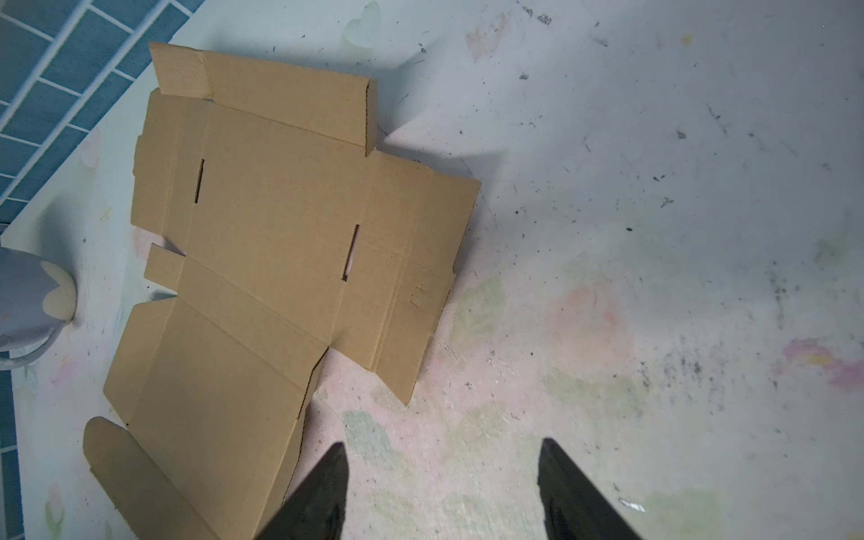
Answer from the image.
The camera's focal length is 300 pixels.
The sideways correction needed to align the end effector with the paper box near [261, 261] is 14.9 centimeters to the left.
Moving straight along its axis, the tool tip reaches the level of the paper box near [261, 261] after 18.0 centimeters.
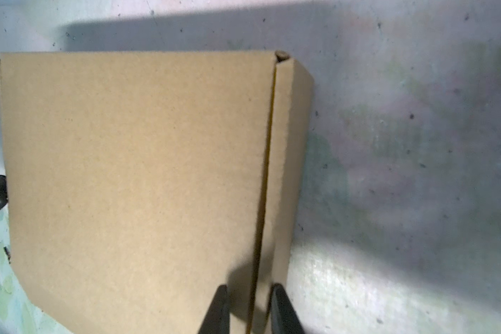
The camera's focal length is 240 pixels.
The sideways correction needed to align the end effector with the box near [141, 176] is 4.8 centimeters to the left.
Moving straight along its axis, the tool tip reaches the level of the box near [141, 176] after 3.5 centimeters.
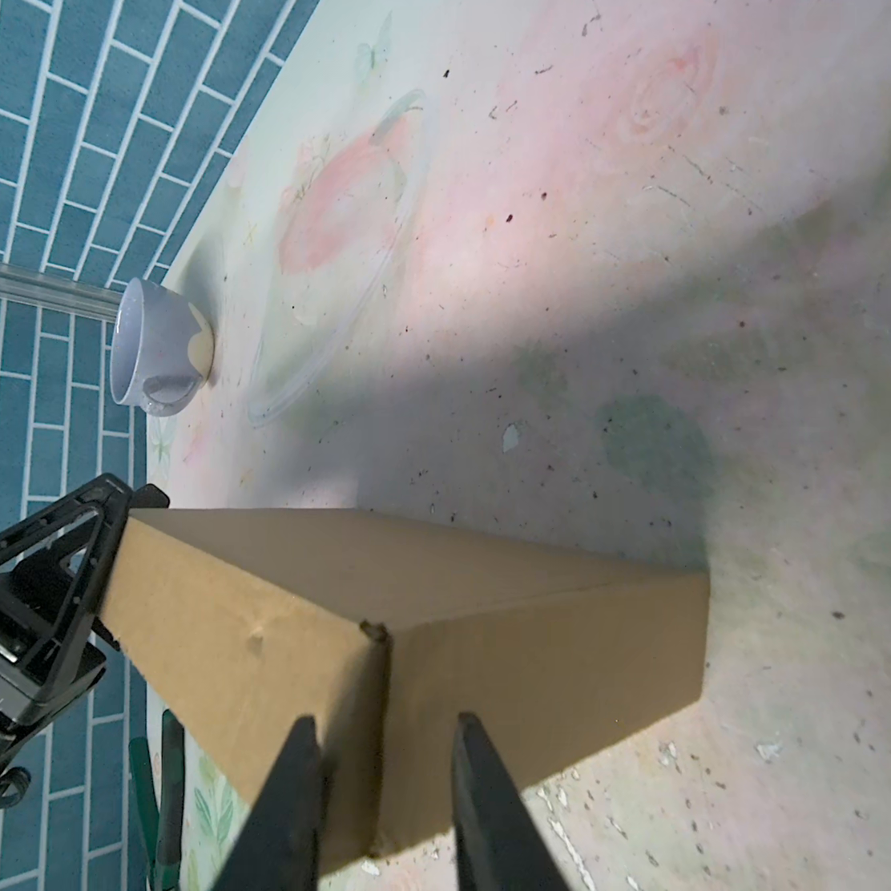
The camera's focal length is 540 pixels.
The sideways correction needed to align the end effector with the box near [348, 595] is 0.6 centimeters to the left.
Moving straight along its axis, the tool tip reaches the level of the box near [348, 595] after 3.0 centimeters.
